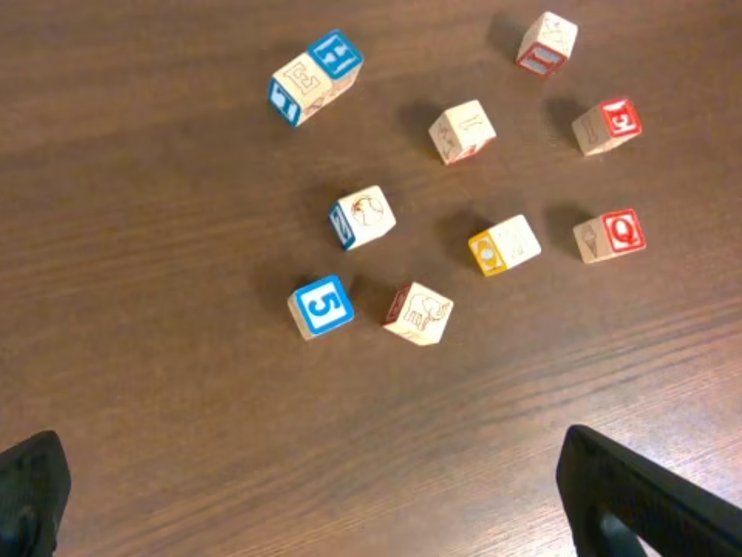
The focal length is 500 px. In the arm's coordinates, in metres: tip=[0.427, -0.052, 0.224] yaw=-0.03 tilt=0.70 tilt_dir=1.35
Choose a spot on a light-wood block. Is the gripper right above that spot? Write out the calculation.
Light-wood block: pixel (461, 132)
Going straight down, the gripper lands at: (254, 414)
Gap right in the picture ~ 0.136 m
Gap up in the picture ~ 0.196 m
Picture right, in the arm's axes = (cos(yaw), sin(yaw)) = (cos(-0.03), sin(-0.03)) = (1.000, -0.030)
Picture up, in the arm's axes = (-sin(yaw), cos(yaw)) = (0.030, 1.000)
Move = gap right * picture right + gap up * picture up = 0.136 * (1.000, -0.030) + 0.196 * (0.030, 1.000) = (0.142, 0.192) m
Target = tip + move = (0.427, -0.052) + (0.142, 0.192) = (0.569, 0.140) m
Distance to move = sqrt(0.142**2 + 0.192**2) = 0.239 m
Lined up (within 0.02 m)? 0.239 >= 0.02, so no
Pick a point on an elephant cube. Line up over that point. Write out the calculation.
Elephant cube: pixel (419, 310)
Going straight down, the gripper lands at: (254, 414)
Gap right in the picture ~ 0.101 m
Gap up in the picture ~ 0.066 m
Picture right, in the arm's axes = (cos(yaw), sin(yaw)) = (cos(-0.03), sin(-0.03)) = (1.000, -0.030)
Picture up, in the arm's axes = (-sin(yaw), cos(yaw)) = (0.030, 1.000)
Move = gap right * picture right + gap up * picture up = 0.101 * (1.000, -0.030) + 0.066 * (0.030, 1.000) = (0.103, 0.063) m
Target = tip + move = (0.427, -0.052) + (0.103, 0.063) = (0.530, 0.011) m
Distance to move = sqrt(0.103**2 + 0.063**2) = 0.121 m
Already lined up (within 0.02 m)? 0.121 >= 0.02, so no
